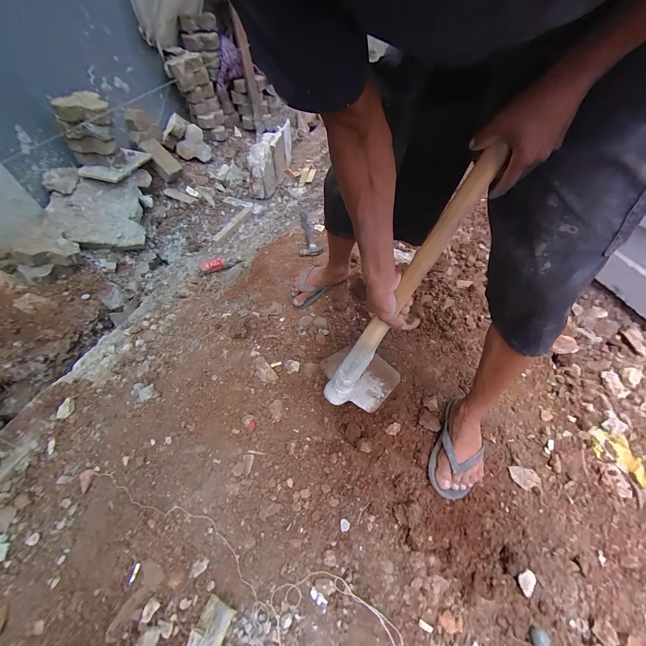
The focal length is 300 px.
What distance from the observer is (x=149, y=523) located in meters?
0.694

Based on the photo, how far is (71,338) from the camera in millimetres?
1140

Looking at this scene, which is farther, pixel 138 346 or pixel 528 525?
pixel 138 346

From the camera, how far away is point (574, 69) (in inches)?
11.95

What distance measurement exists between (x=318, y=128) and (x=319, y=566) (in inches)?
92.91

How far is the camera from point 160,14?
127.6 centimetres

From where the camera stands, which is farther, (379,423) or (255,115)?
(255,115)

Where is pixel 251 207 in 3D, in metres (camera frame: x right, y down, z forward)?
(-0.383, -0.625, 1.592)

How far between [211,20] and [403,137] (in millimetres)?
1788

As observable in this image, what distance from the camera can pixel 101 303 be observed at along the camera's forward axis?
122.0cm

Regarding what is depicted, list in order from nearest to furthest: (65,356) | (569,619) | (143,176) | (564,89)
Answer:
(564,89) → (569,619) → (65,356) → (143,176)

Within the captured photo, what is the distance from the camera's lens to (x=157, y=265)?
1.413 meters

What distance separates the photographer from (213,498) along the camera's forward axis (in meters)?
0.693

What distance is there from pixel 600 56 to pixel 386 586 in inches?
32.07

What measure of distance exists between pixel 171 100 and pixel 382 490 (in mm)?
1998

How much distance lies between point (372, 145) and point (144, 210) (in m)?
1.466

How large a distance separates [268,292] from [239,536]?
27.00 inches

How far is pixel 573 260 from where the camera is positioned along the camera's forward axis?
15.07 inches

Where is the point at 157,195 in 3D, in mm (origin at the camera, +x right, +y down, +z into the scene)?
(-848, -654, 1516)

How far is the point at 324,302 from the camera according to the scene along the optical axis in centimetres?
99.3

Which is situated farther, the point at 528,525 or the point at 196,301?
the point at 196,301

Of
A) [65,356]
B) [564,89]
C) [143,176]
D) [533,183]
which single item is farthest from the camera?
[143,176]

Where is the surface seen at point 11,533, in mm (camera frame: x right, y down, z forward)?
(-859, 582, 815)
